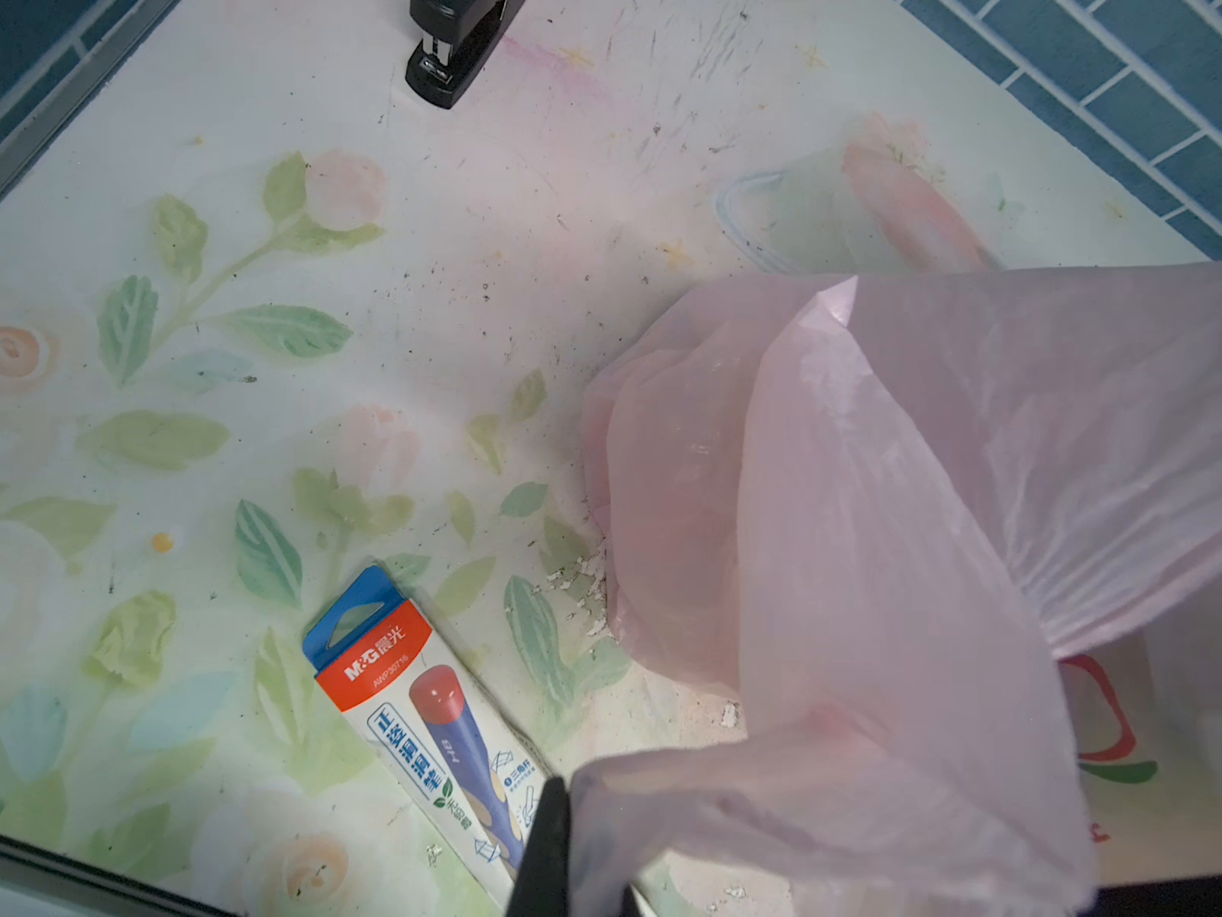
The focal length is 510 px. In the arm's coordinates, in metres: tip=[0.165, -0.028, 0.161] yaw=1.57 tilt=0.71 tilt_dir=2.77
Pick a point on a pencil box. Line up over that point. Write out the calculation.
Pencil box: pixel (424, 715)
Spot straight below the gripper: (561, 800)
Error right in the picture ≈ -0.017 m
Error up in the picture ≈ -0.011 m (as if seen from straight overhead; perspective puts the point's pixel above the landing spot)
Picture right, in the arm's axes = (cos(yaw), sin(yaw)) = (cos(1.57), sin(1.57)) = (0.001, 1.000)
Picture up, in the arm's axes = (-sin(yaw), cos(yaw)) = (-1.000, 0.001)
Move = error right * picture right + error up * picture up = -0.017 * (0.001, 1.000) + (-0.011) * (-1.000, 0.001) = (0.011, -0.017) m
Goal = tip + move = (0.165, -0.028) + (0.011, -0.017) = (0.176, -0.045) m
Length of the move = sqrt(0.011^2 + (-0.017)^2) = 0.02025 m
Lined up before moving (within 0.02 m)? 0.02025 >= 0.02, so no
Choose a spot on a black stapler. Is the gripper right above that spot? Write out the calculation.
Black stapler: pixel (457, 48)
Spot straight below the gripper: (561, 800)
Error right in the picture ≈ -0.013 m
Error up in the picture ≈ 0.323 m
Picture right, in the arm's axes = (cos(yaw), sin(yaw)) = (cos(1.57), sin(1.57)) = (0.001, 1.000)
Picture up, in the arm's axes = (-sin(yaw), cos(yaw)) = (-1.000, 0.001)
Move = error right * picture right + error up * picture up = -0.013 * (0.001, 1.000) + 0.323 * (-1.000, 0.001) = (-0.323, -0.013) m
Goal = tip + move = (0.165, -0.028) + (-0.323, -0.013) = (-0.158, -0.041) m
Length of the move = sqrt((-0.323)^2 + (-0.013)^2) = 0.323 m
Lined up (within 0.02 m)? 0.323 >= 0.02, so no
